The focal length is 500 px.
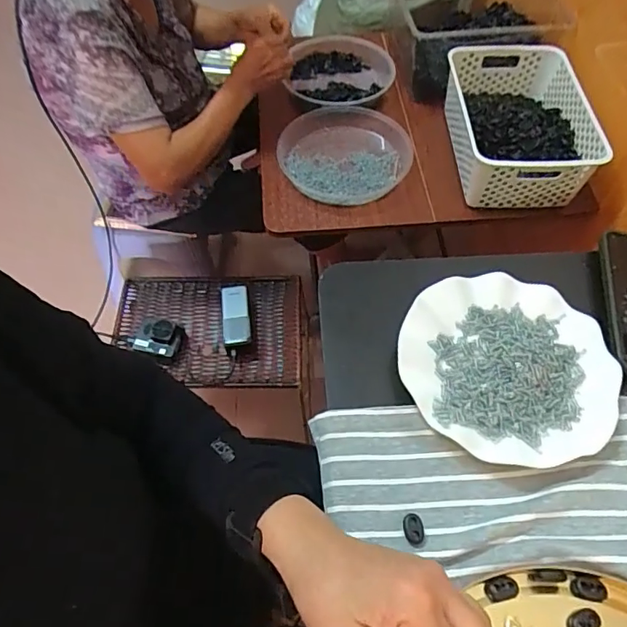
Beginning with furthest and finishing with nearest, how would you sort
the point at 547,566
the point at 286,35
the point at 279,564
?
1. the point at 286,35
2. the point at 547,566
3. the point at 279,564

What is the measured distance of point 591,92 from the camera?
37.57 inches

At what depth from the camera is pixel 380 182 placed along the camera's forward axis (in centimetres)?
88.2

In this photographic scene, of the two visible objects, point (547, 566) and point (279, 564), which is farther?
point (547, 566)

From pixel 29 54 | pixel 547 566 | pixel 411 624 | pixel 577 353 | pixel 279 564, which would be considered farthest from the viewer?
pixel 29 54

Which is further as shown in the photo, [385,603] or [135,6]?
[135,6]

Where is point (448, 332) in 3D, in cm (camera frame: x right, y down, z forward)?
(12.8, 1.8, 47.5)

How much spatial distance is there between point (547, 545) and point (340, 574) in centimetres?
18.5

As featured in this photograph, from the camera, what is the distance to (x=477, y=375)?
0.443 m

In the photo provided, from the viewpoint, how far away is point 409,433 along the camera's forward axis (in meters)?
0.424

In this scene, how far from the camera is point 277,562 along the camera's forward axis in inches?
12.49

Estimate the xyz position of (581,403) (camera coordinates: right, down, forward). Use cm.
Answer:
(22.9, 7.7, 42.9)

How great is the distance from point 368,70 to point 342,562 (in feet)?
3.453

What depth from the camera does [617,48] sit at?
90.5cm

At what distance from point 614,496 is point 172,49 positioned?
0.980 metres

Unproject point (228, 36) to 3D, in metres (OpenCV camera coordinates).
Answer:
(-0.175, -0.569, 1.030)

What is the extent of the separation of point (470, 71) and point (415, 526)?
868 mm

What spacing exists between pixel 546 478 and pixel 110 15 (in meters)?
0.856

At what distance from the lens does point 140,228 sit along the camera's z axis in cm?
114.8

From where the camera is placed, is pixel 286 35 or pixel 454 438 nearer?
pixel 454 438

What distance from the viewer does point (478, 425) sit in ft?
1.351

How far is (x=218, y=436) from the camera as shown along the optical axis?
382 mm

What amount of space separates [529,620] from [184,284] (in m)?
0.860
